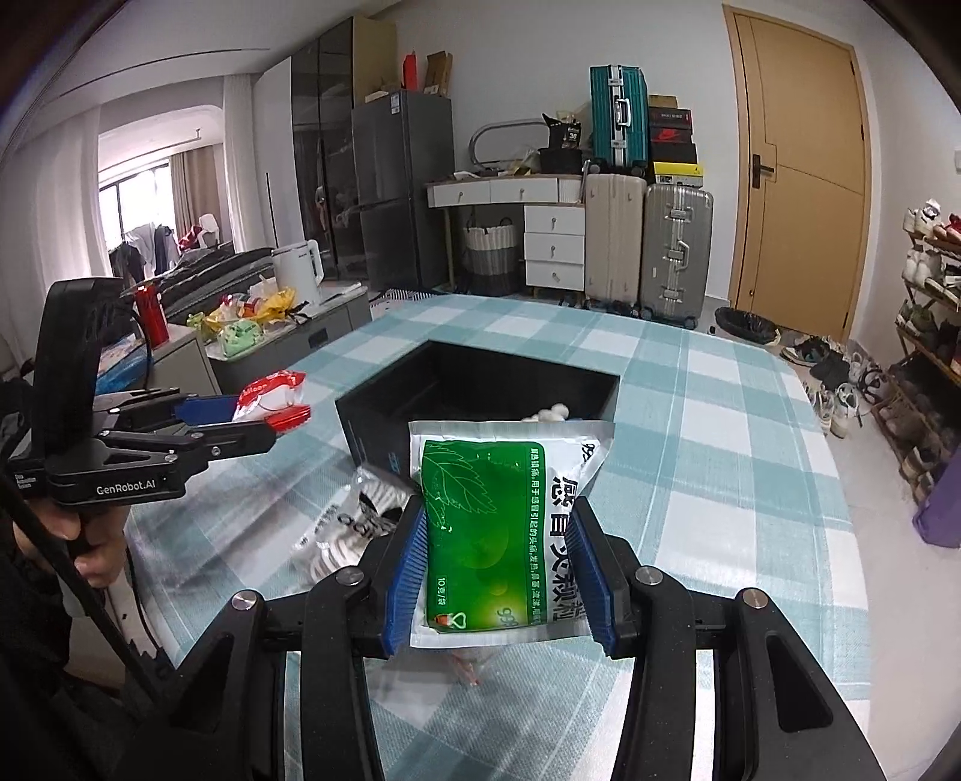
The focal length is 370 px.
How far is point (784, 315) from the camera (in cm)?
174.9
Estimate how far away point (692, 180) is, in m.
1.363
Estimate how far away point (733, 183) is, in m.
1.494
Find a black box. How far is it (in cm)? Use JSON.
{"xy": [442, 381], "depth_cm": 34.7}
